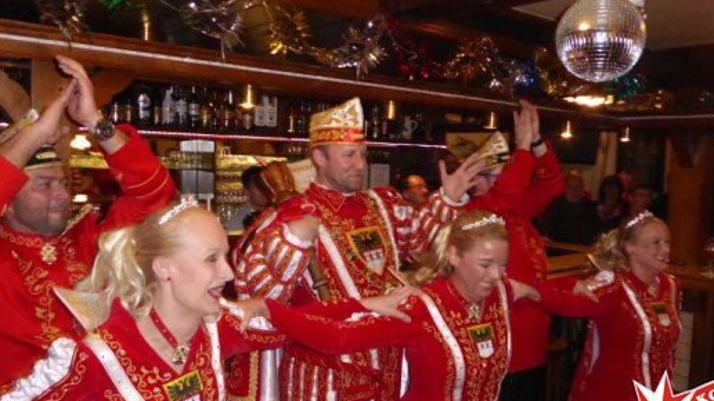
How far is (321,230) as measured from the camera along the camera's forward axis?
240 centimetres

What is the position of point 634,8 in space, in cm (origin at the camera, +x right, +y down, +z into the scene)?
(103, -71, 232)

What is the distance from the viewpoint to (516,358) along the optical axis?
9.56 feet

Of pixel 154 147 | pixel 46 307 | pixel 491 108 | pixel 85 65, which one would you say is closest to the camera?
pixel 46 307

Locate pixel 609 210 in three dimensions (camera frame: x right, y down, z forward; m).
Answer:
(2.70, 0.11, 6.65)

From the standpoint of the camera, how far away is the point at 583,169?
1022 centimetres

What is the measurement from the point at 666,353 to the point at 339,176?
158 centimetres

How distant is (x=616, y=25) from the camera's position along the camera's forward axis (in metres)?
2.27

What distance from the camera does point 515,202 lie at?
123 inches

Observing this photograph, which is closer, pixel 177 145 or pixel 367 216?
pixel 367 216

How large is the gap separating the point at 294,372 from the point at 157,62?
1273 millimetres

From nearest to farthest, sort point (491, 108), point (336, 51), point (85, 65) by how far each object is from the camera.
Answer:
point (85, 65) < point (336, 51) < point (491, 108)

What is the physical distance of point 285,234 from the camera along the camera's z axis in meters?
2.12

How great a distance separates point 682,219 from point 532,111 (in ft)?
8.61

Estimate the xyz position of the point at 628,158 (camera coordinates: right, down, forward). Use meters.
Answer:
(4.42, -0.69, 10.14)

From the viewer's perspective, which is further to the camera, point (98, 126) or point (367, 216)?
point (367, 216)

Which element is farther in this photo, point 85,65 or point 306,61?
point 306,61

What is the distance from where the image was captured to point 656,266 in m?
2.67

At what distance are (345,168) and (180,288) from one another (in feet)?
3.65

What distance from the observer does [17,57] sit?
2.21m

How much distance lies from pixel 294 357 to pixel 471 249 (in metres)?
0.76

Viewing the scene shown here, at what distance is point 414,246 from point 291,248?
32.5 inches

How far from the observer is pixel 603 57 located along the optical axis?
2.34m
